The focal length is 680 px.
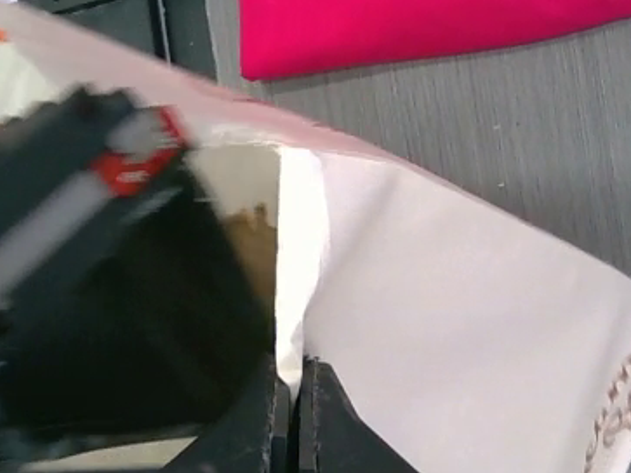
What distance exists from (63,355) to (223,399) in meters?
0.044

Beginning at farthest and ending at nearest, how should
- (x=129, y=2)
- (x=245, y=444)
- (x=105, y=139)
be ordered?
1. (x=129, y=2)
2. (x=105, y=139)
3. (x=245, y=444)

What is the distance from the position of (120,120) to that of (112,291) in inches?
1.48

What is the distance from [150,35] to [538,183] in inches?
10.92

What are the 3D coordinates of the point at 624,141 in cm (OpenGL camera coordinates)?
(17.9, 5.4, -39.9)

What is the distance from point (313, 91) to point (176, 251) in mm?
315

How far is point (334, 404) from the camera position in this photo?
0.361 feet

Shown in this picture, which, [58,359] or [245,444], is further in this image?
[58,359]

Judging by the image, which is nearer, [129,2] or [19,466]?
[19,466]

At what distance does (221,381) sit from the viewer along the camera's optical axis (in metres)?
0.162

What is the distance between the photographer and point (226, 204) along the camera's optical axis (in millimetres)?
156

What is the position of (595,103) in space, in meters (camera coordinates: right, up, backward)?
(0.163, 0.077, -0.403)

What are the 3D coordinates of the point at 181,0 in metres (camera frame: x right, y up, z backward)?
(-0.093, 0.162, -0.483)

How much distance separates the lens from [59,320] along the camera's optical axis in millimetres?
131

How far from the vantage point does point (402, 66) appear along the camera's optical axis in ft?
1.425

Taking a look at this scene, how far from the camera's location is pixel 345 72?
44.4 cm

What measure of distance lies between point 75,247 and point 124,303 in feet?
0.095

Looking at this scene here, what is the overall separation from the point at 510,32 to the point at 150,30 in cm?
24.0

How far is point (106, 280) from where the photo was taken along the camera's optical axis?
0.458ft

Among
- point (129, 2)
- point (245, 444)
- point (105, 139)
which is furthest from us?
point (129, 2)

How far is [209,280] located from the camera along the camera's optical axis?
15.9cm

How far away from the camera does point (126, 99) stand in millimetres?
123
